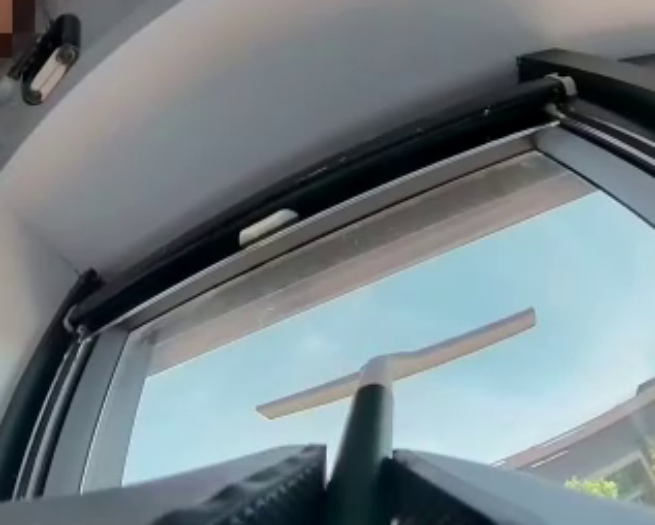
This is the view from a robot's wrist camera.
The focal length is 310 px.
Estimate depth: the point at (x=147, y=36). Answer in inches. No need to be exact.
13 inches.

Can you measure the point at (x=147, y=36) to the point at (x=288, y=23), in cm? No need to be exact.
18 centimeters.

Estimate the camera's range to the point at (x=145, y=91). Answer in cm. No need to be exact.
38 centimeters.

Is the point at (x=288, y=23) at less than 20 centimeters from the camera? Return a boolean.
False

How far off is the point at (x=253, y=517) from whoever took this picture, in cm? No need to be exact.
6 centimeters.

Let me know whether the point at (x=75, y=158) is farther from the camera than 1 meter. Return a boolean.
False

